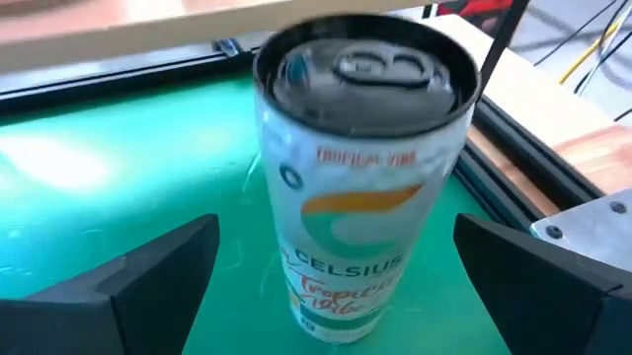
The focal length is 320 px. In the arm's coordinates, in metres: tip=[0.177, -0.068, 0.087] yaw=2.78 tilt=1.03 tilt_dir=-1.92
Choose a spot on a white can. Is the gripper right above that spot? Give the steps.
White can: pixel (364, 177)
Spot straight below the gripper: (346, 231)
Gap right in the picture ≈ 0.002 m
Gap up in the picture ≈ -0.007 m (measured in the arm's xy plane; from this camera angle, the point appears above the landing spot)
Picture right, in the arm's axes = (cos(yaw), sin(yaw)) = (cos(2.78), sin(2.78)) = (-0.935, 0.354)
Picture up, in the arm's axes = (-sin(yaw), cos(yaw)) = (-0.354, -0.935)
Move = gap right × picture right + gap up × picture up = 0.002 × (-0.935, 0.354) + (-0.007) × (-0.354, -0.935) = (0.001, 0.007) m
Target = tip + move = (0.177, -0.068) + (0.001, 0.007) = (0.178, -0.061) m
Length of the move = √(0.001² + 0.007²) = 0.007 m
Lined up (within 0.02 m)? 0.007 < 0.02, so yes
